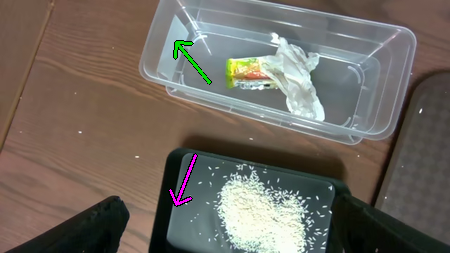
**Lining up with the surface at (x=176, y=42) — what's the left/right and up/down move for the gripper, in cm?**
Left: 8.2 centimeters / up: 3.3 centimeters

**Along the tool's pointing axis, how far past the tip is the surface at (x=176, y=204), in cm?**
21.7 centimeters

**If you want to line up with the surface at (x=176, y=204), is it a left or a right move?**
Left

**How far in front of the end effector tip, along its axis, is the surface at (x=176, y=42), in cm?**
31.9 centimeters

